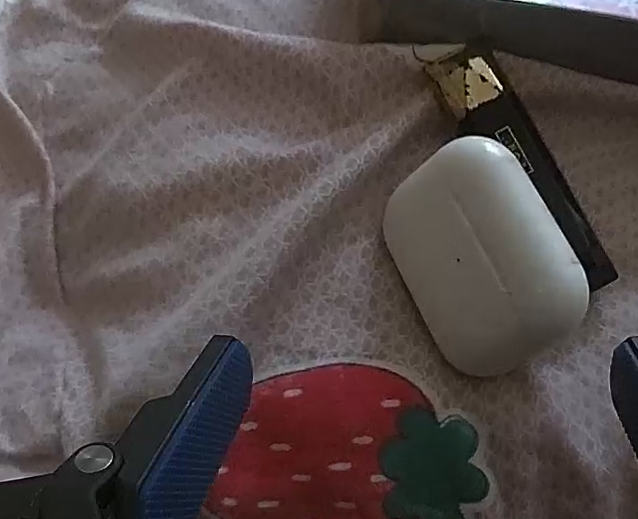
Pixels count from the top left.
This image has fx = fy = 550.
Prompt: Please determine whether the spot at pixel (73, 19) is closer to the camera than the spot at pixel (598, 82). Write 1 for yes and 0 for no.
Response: 0

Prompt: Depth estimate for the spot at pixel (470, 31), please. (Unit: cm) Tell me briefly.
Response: About 16.1 cm from the camera.

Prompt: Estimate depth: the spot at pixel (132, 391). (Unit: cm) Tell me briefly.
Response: About 14.1 cm.

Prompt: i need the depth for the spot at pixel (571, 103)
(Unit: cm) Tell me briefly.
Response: Close to 16.5 cm.

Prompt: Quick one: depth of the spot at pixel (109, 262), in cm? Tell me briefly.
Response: About 16.1 cm from the camera.

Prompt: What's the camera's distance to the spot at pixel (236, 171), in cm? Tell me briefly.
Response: Somewhere near 16.2 cm.

